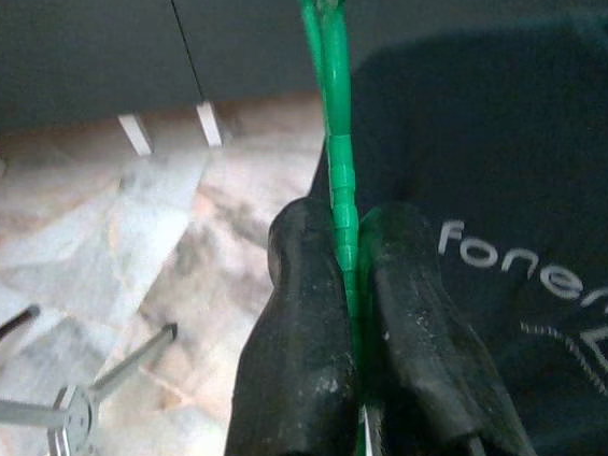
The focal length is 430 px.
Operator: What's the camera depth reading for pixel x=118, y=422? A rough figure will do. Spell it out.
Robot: seven hundred forty-nine millimetres
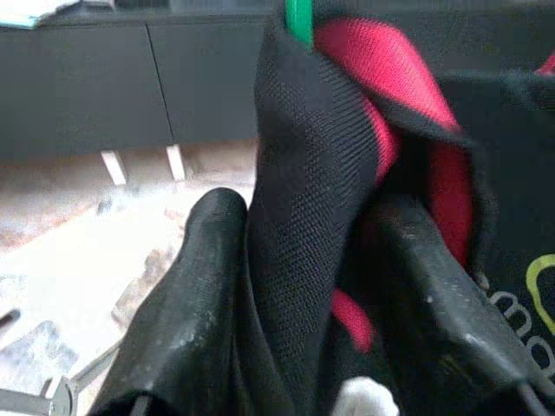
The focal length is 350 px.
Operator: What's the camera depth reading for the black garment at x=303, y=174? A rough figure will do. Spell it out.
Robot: sixty-six millimetres
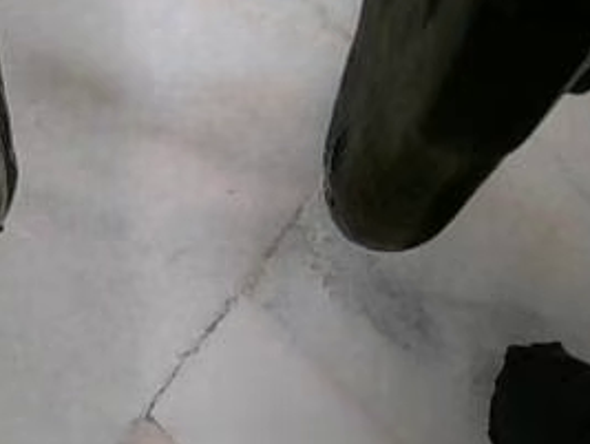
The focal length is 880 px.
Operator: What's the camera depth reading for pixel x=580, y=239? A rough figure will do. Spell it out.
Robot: six hundred thirteen millimetres
